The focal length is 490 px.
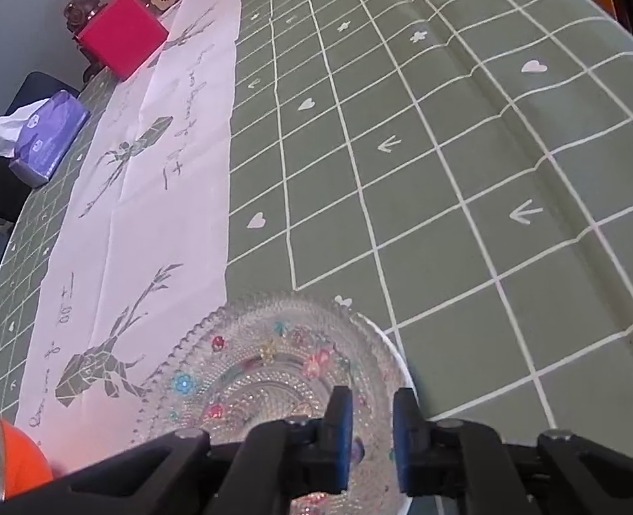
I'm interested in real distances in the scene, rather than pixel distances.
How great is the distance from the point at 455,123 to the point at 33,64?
1.29 meters

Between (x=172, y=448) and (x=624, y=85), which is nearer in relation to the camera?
(x=172, y=448)

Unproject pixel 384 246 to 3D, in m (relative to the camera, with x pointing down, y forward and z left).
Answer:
(-0.006, 0.253, -0.035)

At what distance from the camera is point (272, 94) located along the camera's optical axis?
421 millimetres

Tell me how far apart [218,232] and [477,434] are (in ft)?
0.94

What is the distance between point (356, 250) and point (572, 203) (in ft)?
0.37

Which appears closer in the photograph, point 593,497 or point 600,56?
point 593,497

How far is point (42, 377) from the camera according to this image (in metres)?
0.41

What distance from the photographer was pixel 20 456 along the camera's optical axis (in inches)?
10.73

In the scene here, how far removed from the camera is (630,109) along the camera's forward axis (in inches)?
8.14

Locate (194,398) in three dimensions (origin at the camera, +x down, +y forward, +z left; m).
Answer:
(0.066, 0.225, 0.059)

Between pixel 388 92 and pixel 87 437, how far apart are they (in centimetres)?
32.7

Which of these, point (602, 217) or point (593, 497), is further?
point (602, 217)

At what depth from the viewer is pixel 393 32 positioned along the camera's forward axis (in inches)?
14.36

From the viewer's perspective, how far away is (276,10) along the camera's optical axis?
550 millimetres

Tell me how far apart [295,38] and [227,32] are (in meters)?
0.19

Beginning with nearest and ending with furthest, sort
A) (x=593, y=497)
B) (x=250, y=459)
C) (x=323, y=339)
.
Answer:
(x=593, y=497)
(x=250, y=459)
(x=323, y=339)

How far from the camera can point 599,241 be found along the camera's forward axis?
0.18 metres

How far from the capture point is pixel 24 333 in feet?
1.63

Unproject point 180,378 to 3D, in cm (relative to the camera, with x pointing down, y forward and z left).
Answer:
(5.9, 23.7, 6.9)

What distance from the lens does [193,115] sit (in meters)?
0.50

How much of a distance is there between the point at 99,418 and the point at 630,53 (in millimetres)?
421

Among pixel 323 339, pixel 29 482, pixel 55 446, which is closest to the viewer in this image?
pixel 323 339
